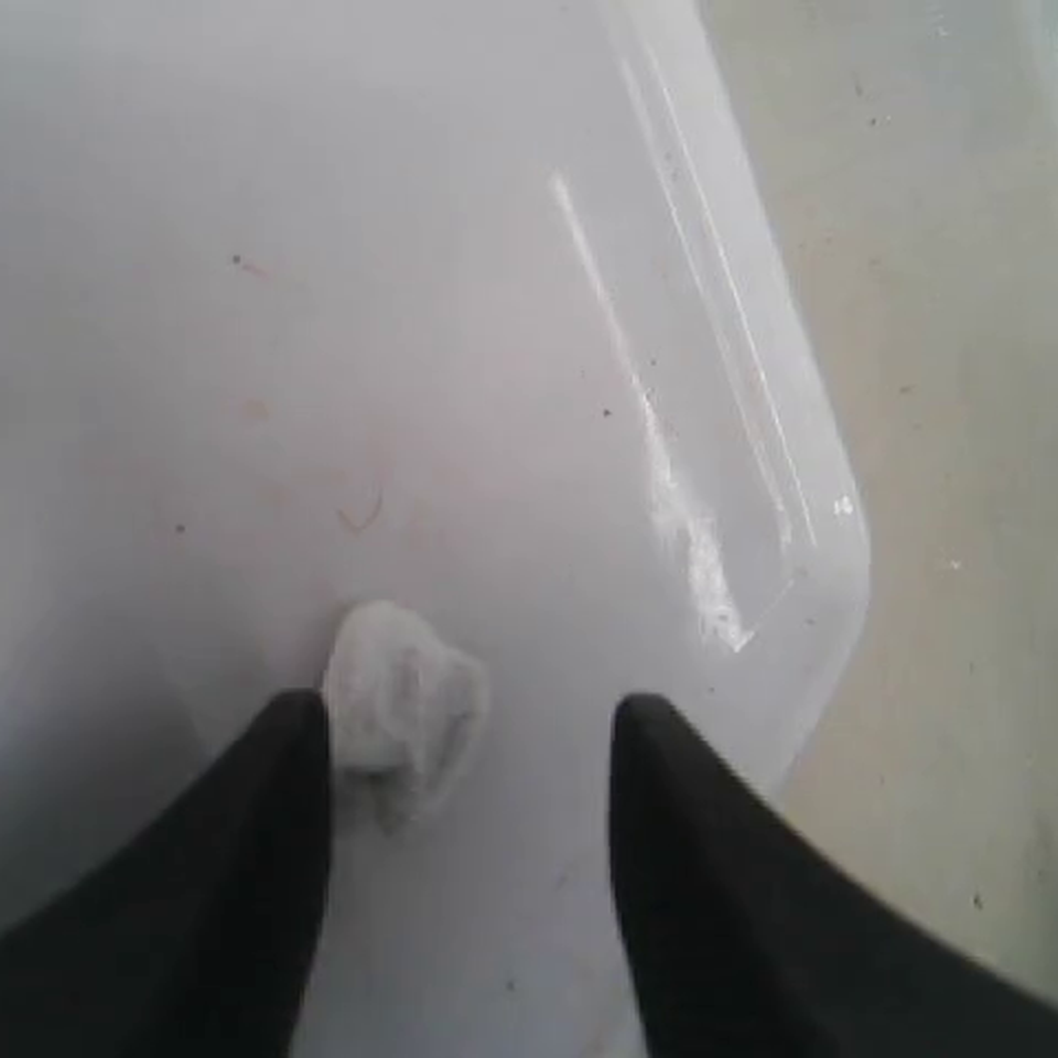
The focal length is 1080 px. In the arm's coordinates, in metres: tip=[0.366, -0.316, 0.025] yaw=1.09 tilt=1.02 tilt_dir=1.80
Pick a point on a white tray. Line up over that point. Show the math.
White tray: at (199, 325)
Spot straight below the gripper: (305, 764)
Offset right in the picture ~ -0.019 m
Offset up in the picture ~ 0.053 m
Picture right, in the arm's axes = (cos(yaw), sin(yaw)) = (cos(1.09), sin(1.09)) = (0.462, 0.887)
Picture up, in the arm's axes = (-sin(yaw), cos(yaw)) = (-0.887, 0.462)
Move = offset right * picture right + offset up * picture up = -0.019 * (0.462, 0.887) + 0.053 * (-0.887, 0.462) = (-0.056, 0.008) m
Goal = tip + move = (0.366, -0.316) + (-0.056, 0.008) = (0.310, -0.308) m
Distance to move = sqrt((-0.056)**2 + 0.008**2) = 0.057 m
Lined up before the move (within 0.02 m)? 0.057 >= 0.02, so no
